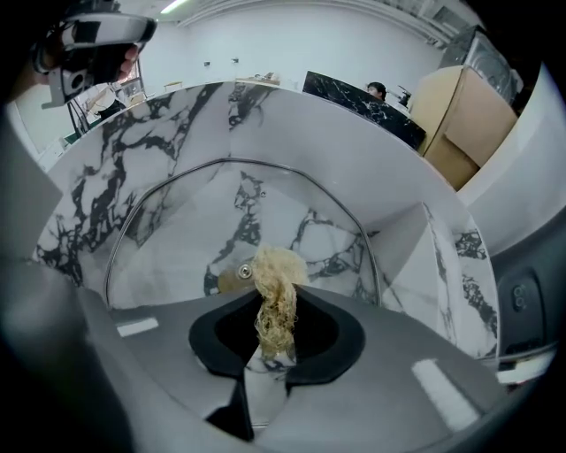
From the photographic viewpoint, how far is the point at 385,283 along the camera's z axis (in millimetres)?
135

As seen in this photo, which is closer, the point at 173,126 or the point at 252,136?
the point at 173,126

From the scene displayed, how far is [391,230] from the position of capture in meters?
0.175

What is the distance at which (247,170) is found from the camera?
0.851ft

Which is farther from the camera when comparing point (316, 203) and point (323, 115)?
point (316, 203)

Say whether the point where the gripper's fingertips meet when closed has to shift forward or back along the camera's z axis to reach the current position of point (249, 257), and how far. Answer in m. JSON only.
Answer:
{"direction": "forward", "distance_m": 0.075}

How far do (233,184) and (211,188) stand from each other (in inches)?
1.59

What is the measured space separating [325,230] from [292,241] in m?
0.069

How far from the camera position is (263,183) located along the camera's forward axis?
25.8cm

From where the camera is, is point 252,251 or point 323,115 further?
point 252,251

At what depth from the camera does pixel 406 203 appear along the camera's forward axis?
0.147 meters

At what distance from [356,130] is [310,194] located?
122 millimetres

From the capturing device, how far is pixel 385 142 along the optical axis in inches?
4.46

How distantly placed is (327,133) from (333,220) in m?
0.153

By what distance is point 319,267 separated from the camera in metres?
0.194

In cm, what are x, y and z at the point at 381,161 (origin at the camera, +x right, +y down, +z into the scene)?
(11.9, -7.3, 13.0)

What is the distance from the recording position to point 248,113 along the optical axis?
16.3 centimetres

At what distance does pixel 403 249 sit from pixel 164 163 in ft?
1.066

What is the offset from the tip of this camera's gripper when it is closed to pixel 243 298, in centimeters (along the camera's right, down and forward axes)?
(-2.0, 0.0, -2.3)

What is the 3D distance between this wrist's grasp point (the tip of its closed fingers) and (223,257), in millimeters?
100

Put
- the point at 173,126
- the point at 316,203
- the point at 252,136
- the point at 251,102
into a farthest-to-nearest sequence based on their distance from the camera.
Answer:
the point at 316,203
the point at 252,136
the point at 251,102
the point at 173,126

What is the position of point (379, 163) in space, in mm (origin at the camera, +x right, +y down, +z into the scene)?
(118, -71, 133)

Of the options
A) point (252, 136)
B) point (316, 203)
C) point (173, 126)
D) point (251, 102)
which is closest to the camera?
point (173, 126)

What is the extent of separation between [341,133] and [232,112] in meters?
0.171

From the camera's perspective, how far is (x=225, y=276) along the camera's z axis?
145 millimetres

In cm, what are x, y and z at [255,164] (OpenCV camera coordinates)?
(-5.0, -10.6, 23.0)

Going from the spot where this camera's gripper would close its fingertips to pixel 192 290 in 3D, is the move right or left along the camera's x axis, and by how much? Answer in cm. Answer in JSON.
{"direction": "left", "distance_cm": 10.8}
